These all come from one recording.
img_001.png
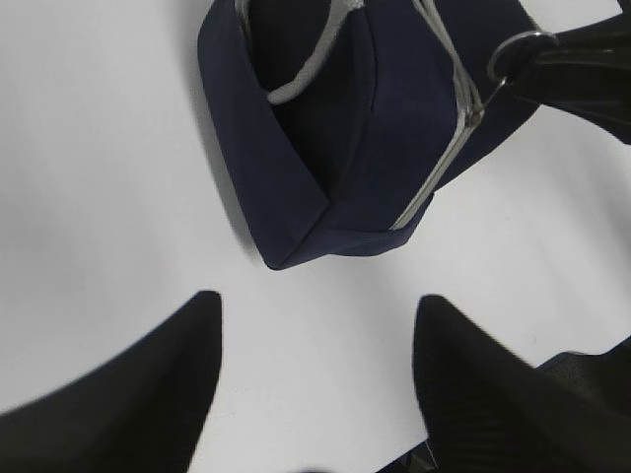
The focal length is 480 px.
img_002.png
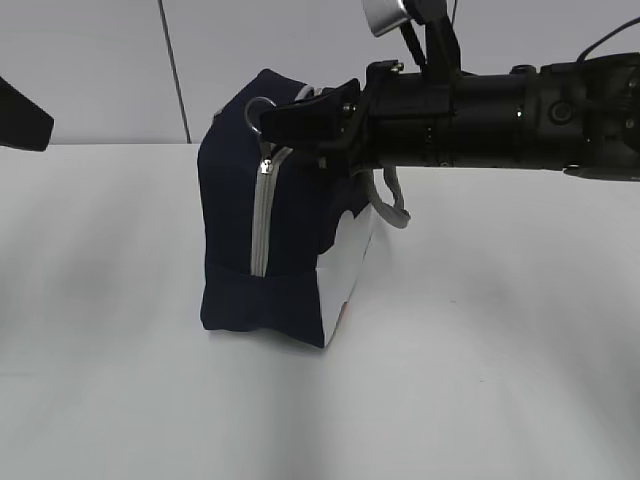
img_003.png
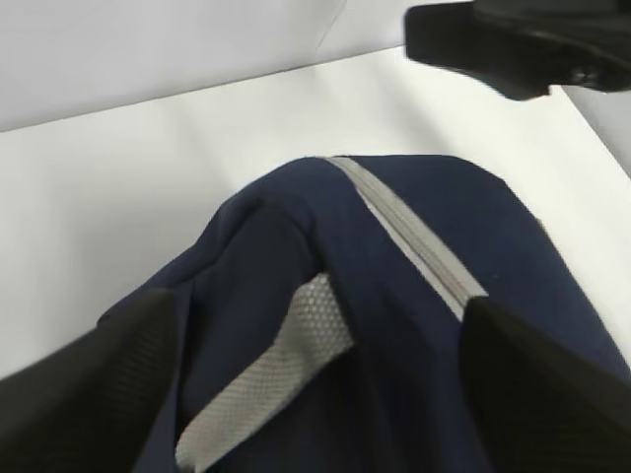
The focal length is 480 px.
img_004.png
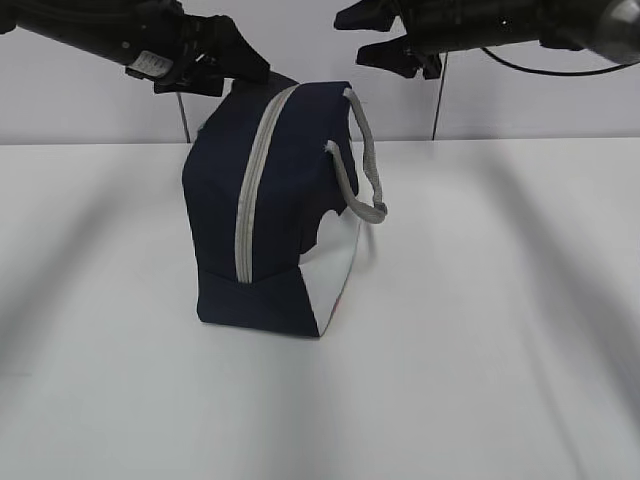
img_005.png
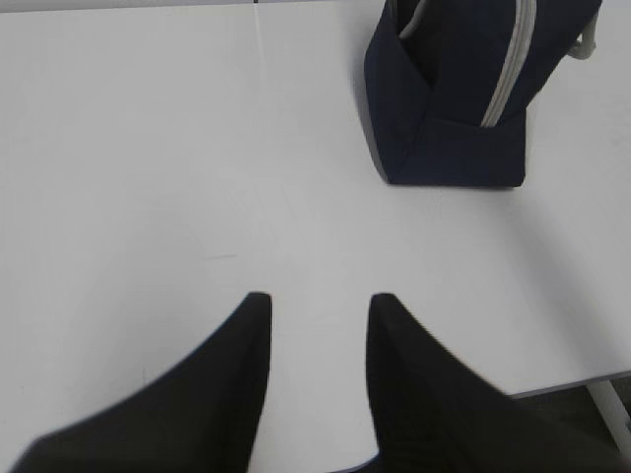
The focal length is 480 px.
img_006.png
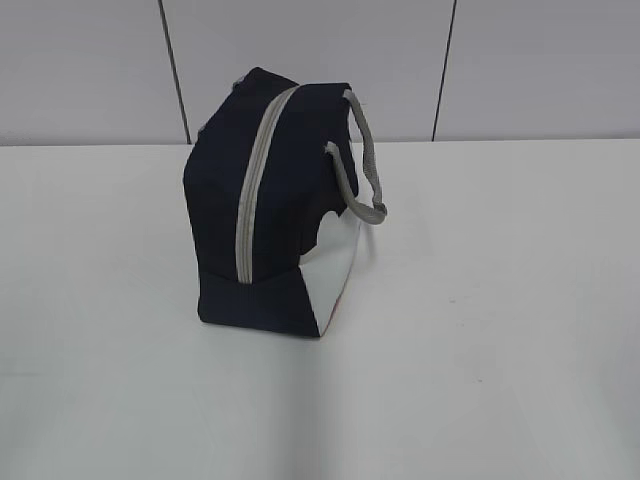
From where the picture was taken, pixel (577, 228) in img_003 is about 0.569 metres away.
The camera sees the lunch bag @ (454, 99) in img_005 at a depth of 0.399 metres.
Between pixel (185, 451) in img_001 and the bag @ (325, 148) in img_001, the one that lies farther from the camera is the bag @ (325, 148) in img_001.
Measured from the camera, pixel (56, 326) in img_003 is 0.294 metres away.
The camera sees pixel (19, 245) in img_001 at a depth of 0.370 metres.
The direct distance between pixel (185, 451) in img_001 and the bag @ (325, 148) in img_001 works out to 0.216 metres.
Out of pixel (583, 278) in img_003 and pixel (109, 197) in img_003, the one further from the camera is pixel (583, 278) in img_003.
